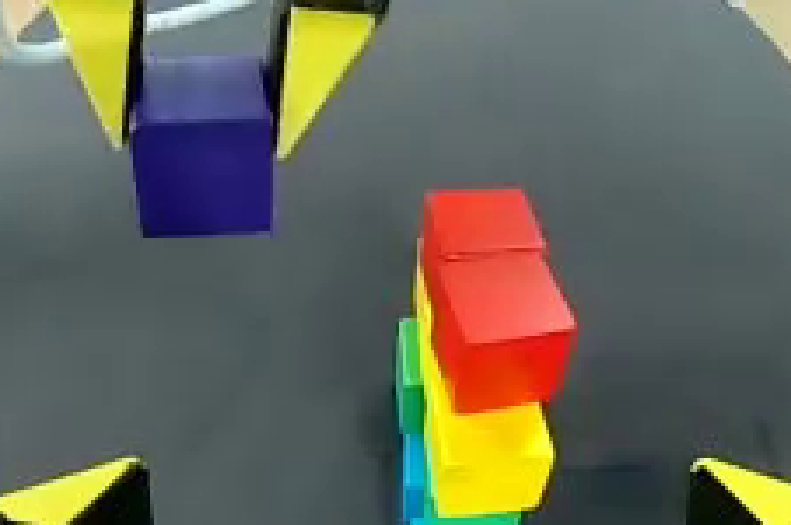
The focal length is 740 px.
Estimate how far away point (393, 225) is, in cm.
39.6
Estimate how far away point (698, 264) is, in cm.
38.6
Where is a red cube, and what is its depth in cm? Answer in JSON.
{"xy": [505, 327], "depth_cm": 18.7}
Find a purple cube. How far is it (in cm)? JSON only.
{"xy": [201, 148], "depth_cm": 15.5}
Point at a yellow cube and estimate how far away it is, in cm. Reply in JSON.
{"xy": [488, 456], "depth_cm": 19.2}
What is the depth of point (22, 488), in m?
0.248
